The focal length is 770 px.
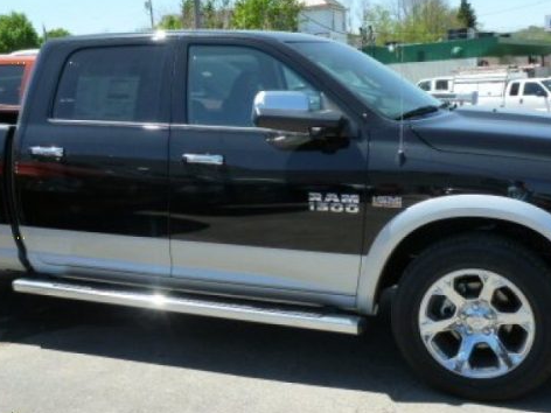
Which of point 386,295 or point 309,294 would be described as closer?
point 309,294

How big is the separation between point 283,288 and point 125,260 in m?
1.04

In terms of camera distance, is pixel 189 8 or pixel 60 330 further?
pixel 189 8

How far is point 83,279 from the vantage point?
4932 millimetres

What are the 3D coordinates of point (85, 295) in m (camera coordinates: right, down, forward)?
(-1.16, 0.55, 4.70)

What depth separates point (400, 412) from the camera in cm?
401

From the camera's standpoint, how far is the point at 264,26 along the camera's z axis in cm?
4379

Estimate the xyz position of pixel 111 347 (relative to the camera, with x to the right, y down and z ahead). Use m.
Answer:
(-1.07, 0.91, 5.02)

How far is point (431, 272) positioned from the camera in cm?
404

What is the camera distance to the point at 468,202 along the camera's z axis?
391cm

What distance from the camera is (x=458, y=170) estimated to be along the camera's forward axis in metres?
3.96

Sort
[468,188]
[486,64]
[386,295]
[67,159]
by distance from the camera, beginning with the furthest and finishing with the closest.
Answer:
[486,64] → [386,295] → [67,159] → [468,188]

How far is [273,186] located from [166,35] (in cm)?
126

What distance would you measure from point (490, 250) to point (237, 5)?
1742 inches

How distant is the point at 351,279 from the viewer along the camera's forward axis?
423 centimetres

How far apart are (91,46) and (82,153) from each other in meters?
0.73

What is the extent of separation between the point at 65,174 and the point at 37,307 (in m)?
1.63

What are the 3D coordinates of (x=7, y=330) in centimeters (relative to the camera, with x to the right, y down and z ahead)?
(-188, 87, 538)

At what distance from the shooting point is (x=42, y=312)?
228 inches

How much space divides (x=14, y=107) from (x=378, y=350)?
461 cm

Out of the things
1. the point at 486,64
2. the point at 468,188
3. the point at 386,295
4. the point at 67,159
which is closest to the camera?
the point at 468,188

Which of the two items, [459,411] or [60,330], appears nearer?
[459,411]

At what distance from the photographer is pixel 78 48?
4927 millimetres
